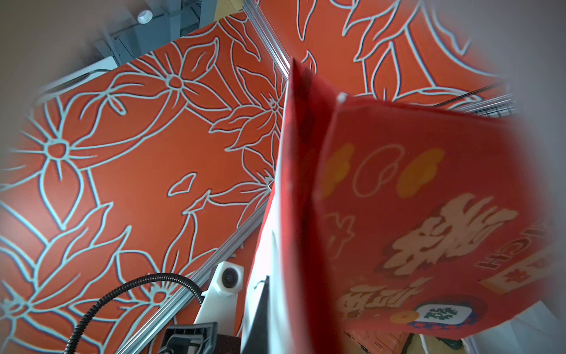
### Can you tell how far the spot at pixel <57, 159> is from the camera?
1. 431 mm
2. 907 mm
3. 205 mm
4. 1908 mm
1.

### What is the depth value of the spot at pixel <488, 24>?
1. 345 mm
2. 524 mm
3. 795 mm
1.

### Pick the nearer of the spot at pixel <54, 189> and the spot at pixel <251, 38>.
1. the spot at pixel <251, 38>
2. the spot at pixel <54, 189>
2.

### How far does the camera sit from the spot at pixel <259, 113>?
1. 1159 mm
2. 2071 mm
3. 649 mm
4. 363 mm
3.

